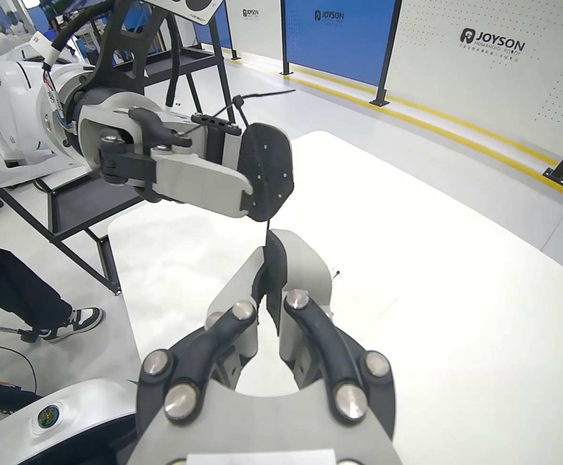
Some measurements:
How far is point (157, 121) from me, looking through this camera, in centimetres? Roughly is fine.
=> approx. 12 cm
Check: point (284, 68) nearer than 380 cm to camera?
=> yep
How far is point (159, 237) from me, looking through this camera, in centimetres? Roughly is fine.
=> approx. 40 cm
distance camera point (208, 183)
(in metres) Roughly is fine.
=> approx. 0.11 m
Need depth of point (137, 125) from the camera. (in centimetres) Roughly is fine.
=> approx. 12 cm
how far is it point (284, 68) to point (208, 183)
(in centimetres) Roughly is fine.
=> approx. 211 cm
